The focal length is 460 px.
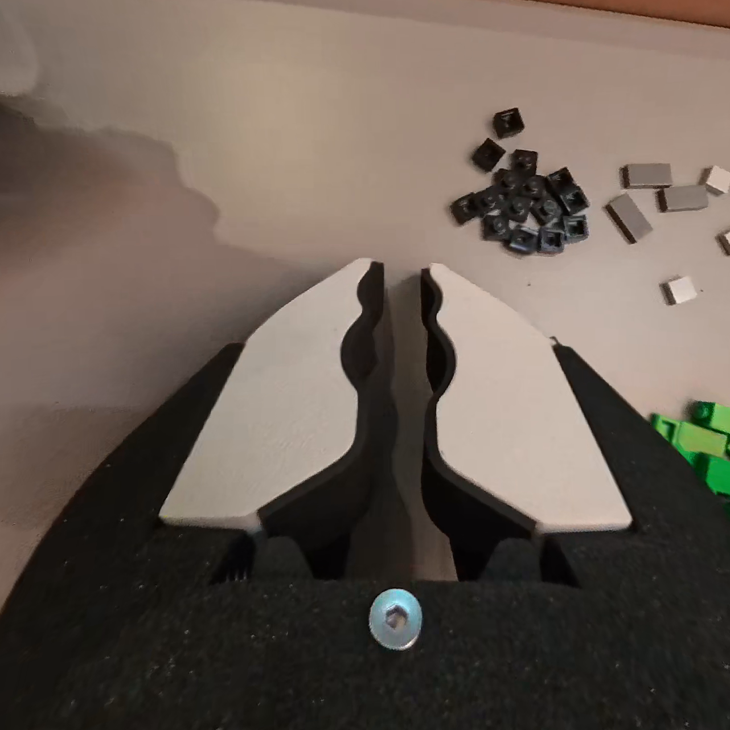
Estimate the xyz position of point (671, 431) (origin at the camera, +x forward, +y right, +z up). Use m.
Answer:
(0.144, 0.100, -0.020)

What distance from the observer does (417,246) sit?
146 millimetres

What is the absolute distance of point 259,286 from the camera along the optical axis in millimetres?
147

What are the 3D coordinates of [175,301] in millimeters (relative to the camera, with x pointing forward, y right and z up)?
(147, -58, 22)

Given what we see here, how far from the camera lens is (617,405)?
7.9cm

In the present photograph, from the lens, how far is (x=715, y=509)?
64 millimetres

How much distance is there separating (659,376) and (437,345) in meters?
0.10

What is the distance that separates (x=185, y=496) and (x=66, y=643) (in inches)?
0.75

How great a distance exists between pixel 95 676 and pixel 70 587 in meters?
0.01

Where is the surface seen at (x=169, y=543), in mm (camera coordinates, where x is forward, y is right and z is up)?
(66, -25, -22)

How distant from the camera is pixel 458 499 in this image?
7.2 cm

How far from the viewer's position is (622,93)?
144mm

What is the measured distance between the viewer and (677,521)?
2.49 inches

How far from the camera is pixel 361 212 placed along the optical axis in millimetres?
146

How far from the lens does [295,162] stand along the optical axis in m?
0.15
